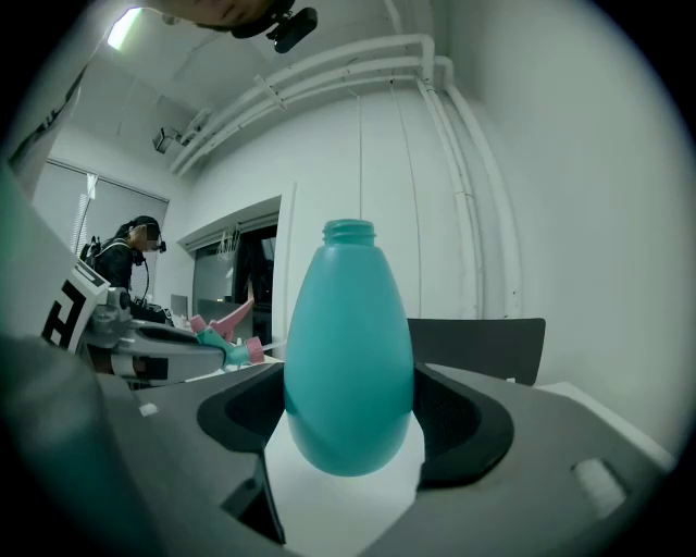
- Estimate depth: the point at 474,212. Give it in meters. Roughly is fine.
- Around 0.64 m.
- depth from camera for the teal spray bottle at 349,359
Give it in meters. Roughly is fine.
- Around 0.06 m.
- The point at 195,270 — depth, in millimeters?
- Around 2132 mm.
